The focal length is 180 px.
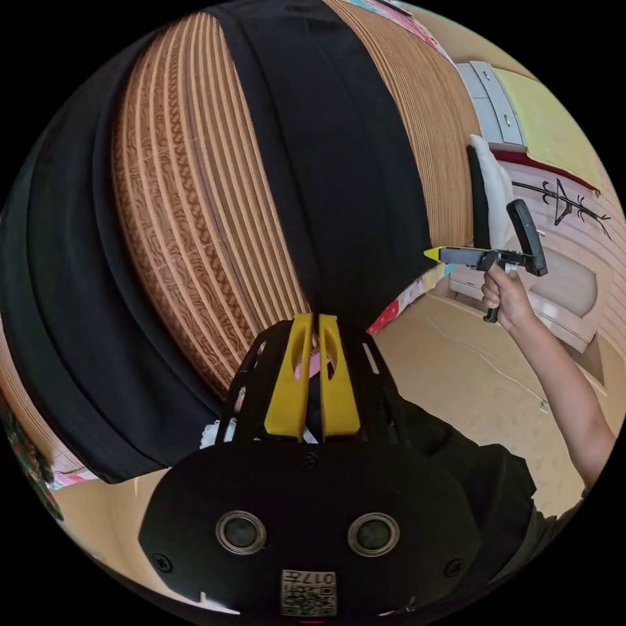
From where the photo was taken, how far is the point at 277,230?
0.788 ft

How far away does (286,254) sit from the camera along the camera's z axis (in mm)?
259

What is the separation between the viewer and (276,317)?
0.936 feet

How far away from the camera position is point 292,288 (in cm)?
28.4
